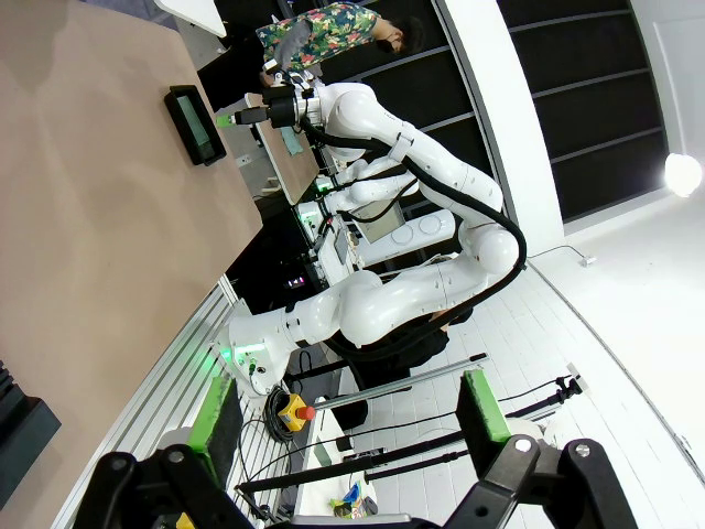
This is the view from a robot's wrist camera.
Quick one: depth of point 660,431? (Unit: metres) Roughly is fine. 1.91
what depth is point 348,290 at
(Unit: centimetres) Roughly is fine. 89
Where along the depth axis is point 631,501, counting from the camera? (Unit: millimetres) 1629
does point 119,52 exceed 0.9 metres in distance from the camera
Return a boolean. false
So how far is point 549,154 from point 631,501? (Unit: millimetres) 4070
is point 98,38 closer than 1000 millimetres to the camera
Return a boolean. true
